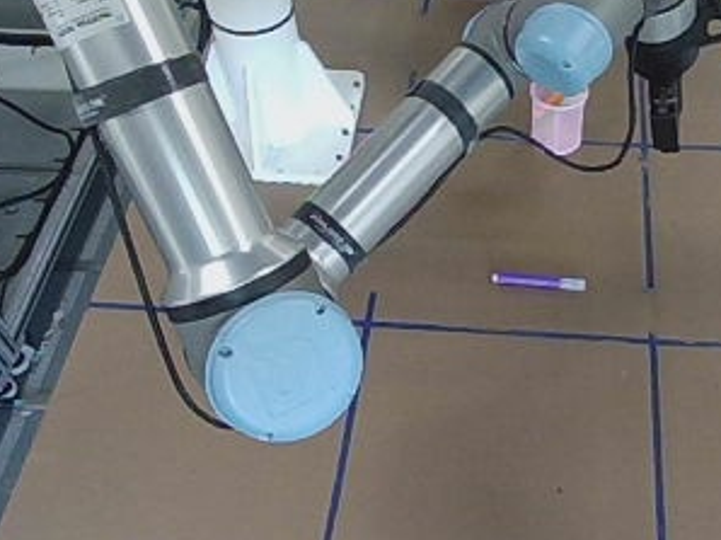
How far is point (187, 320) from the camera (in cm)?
64.9
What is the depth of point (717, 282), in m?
1.301
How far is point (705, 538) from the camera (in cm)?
107.0
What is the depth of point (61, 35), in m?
0.591
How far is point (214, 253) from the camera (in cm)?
64.0
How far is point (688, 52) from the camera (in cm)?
89.6
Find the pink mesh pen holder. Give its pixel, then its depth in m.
(557, 122), 1.419 m
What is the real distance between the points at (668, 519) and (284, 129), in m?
0.858
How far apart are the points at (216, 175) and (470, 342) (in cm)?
63.6
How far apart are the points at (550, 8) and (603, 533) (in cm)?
60.6
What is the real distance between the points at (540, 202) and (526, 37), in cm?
64.2
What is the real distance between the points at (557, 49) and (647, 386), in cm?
56.3
